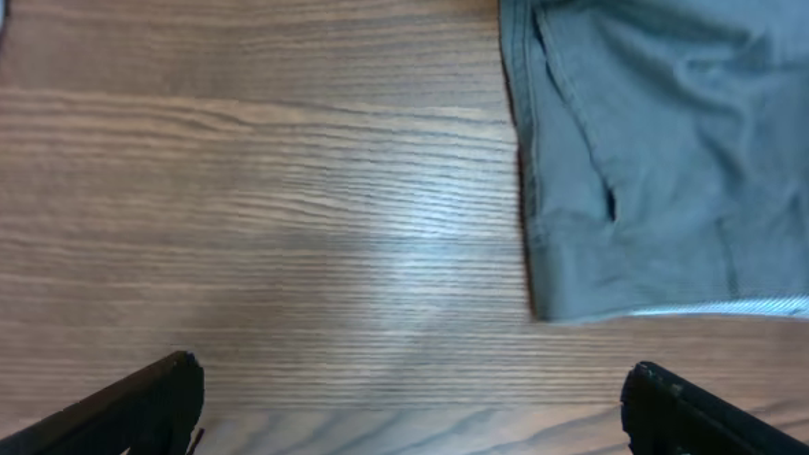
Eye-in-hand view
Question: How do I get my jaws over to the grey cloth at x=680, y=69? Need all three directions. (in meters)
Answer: 0.163 m to the right, then 0.036 m up, then 0.214 m forward

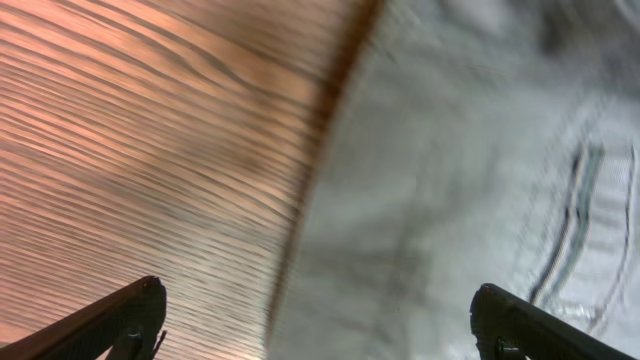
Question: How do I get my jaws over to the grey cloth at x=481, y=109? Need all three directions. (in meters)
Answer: 0.068 m to the right, then 0.039 m up, then 0.065 m forward

